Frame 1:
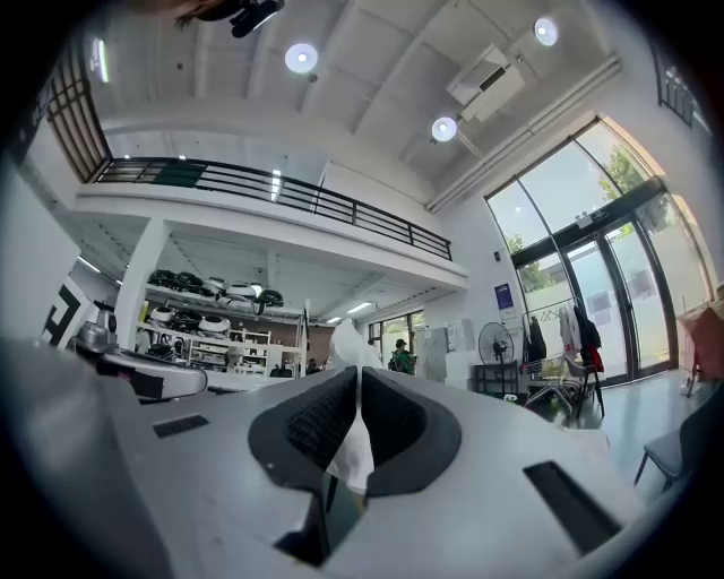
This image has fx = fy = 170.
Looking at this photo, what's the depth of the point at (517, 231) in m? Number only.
2.69
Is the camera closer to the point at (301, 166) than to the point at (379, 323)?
Yes
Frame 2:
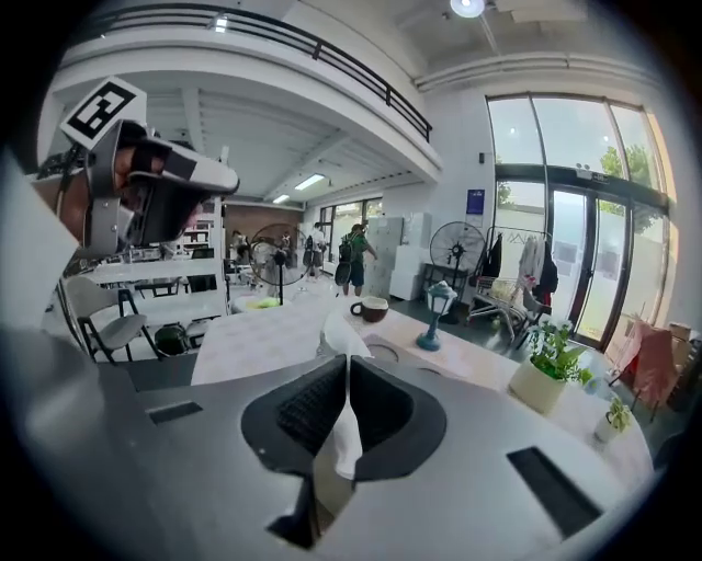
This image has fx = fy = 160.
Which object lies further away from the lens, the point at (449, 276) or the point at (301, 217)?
point at (301, 217)
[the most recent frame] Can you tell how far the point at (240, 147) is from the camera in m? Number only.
2.16
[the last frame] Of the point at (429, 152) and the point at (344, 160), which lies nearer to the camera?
point at (429, 152)
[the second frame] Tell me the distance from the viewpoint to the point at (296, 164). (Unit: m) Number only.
2.99
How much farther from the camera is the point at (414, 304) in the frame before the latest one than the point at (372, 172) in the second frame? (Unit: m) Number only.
1.43
